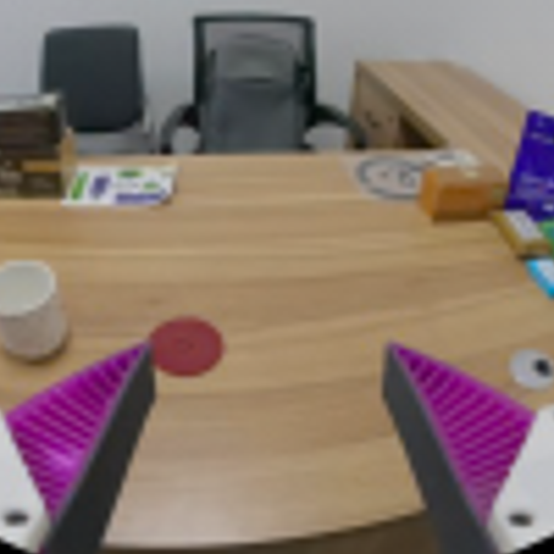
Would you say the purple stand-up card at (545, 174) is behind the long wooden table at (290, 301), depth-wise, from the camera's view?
Yes
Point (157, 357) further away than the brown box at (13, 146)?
No
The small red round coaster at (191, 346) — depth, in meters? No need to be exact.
Depth: 0.56 m.
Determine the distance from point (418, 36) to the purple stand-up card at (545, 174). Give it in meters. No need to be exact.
1.47 m or so.
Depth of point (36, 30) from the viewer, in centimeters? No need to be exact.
Around 161 cm.
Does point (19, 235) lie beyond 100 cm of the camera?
No
